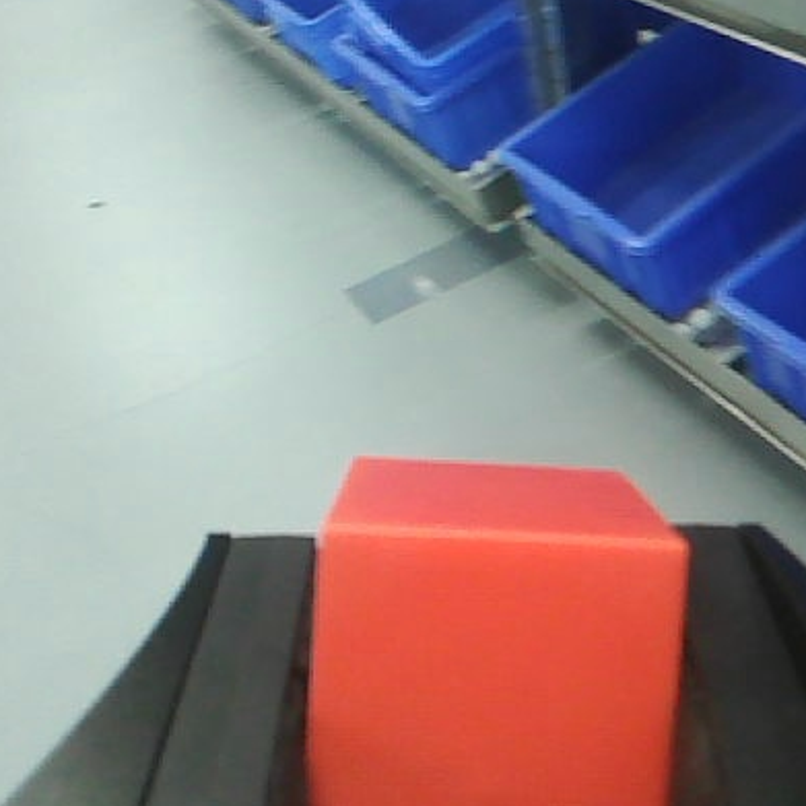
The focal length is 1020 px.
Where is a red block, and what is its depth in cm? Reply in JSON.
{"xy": [497, 619], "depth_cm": 9.5}
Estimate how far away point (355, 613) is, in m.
0.093
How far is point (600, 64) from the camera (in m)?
2.029
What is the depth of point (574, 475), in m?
0.122
